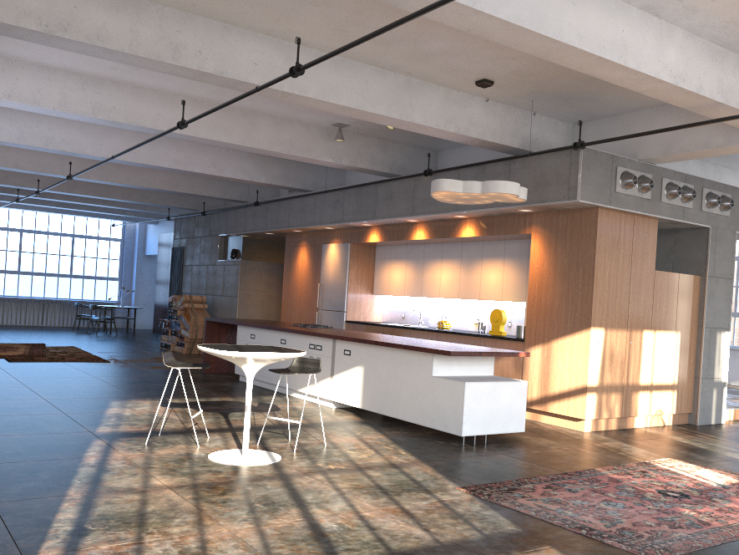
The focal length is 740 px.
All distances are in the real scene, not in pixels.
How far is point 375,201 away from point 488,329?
2.74 metres

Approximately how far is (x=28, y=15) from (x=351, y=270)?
7.81m

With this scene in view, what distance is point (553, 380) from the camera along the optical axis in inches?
360

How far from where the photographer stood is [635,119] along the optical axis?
911cm

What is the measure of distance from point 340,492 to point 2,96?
642 centimetres

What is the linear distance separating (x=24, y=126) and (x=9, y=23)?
590 cm

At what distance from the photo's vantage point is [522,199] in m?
8.23

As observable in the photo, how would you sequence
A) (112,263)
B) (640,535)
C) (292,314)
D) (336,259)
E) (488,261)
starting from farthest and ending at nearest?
(112,263) → (292,314) → (336,259) → (488,261) → (640,535)

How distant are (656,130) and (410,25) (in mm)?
2756

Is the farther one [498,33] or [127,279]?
[127,279]

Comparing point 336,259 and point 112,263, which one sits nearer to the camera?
point 336,259

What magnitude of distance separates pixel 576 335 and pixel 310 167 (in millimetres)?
7119

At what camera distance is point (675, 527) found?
4885 mm

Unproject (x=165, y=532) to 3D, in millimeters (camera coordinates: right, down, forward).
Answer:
(-1184, 1481, 4308)

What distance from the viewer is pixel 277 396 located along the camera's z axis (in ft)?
34.1

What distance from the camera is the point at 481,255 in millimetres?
11272

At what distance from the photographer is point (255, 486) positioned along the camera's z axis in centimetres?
543

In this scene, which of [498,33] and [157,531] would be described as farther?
[498,33]

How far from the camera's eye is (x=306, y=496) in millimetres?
5243

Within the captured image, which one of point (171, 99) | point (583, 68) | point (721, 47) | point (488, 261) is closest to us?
point (583, 68)

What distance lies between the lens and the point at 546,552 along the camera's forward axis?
168 inches

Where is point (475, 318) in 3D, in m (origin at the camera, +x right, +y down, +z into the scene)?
(1.68, 0.65, 11.62)

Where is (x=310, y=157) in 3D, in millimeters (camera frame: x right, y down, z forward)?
(-872, -1765, 11037)
